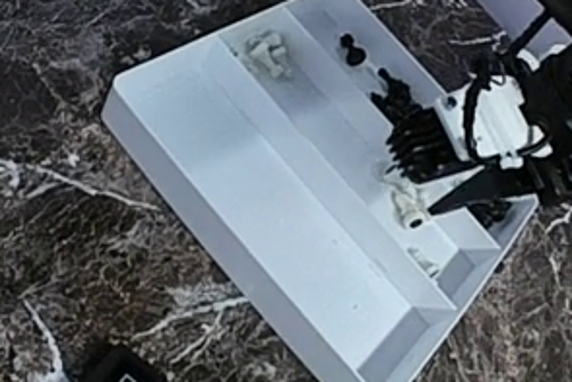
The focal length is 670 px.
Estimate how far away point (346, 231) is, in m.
0.47
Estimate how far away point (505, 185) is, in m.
0.38
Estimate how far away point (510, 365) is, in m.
0.46
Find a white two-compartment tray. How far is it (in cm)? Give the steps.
Pixel: (264, 161)
Edge pixels: (211, 36), (454, 323)
Apparent size = √((454 − 211)² + (323 − 36)²) = 376 px
Physical size ≈ 26.7 cm
Depth = focal length × physical size ÷ apparent size = 670 × 26.7 ÷ 376 = 47.6 cm
